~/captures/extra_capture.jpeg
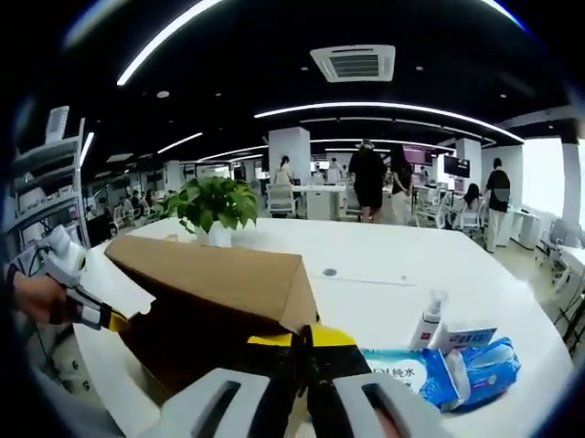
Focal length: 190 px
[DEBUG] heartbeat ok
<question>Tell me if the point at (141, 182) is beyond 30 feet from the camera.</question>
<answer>Nope.</answer>
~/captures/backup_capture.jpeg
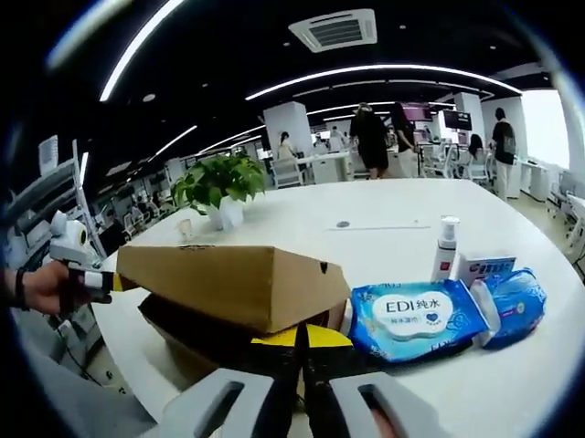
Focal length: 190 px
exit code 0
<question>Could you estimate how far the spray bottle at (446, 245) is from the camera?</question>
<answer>Roughly 0.7 feet.</answer>
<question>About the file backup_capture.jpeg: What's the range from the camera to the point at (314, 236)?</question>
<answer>It's roughly 1.7 feet from the lens.</answer>
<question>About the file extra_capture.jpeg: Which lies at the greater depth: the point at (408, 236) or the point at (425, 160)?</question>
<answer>It would be the point at (425, 160).</answer>
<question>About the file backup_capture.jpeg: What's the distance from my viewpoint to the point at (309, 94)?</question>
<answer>14.7 feet or so.</answer>
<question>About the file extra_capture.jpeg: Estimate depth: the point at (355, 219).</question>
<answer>About 10.4 feet from the camera.</answer>
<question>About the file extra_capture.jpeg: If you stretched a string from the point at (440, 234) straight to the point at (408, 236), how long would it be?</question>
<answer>About 0.7 feet apart.</answer>
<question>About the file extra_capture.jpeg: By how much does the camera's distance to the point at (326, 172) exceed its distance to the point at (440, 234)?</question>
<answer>Something like 14.8 feet.</answer>
